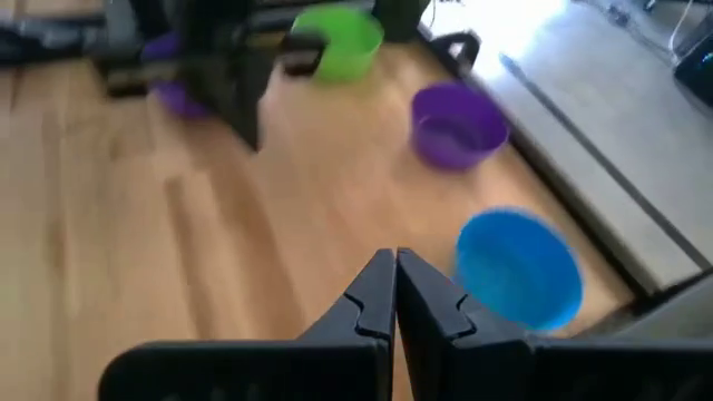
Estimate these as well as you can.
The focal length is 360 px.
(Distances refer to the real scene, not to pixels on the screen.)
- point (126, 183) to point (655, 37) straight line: 334.3 centimetres
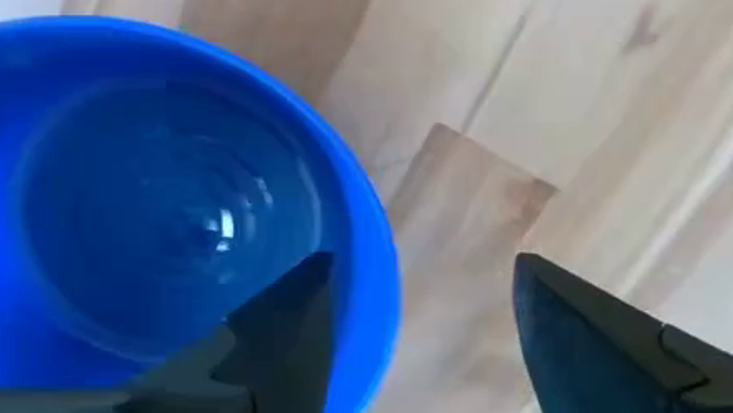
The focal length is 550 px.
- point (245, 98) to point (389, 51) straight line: 3.8 centimetres
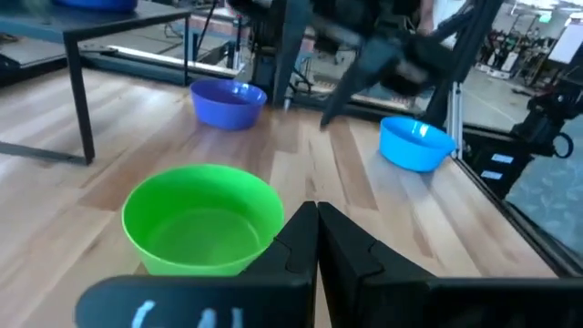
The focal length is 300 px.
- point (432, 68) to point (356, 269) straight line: 21.3 centimetres
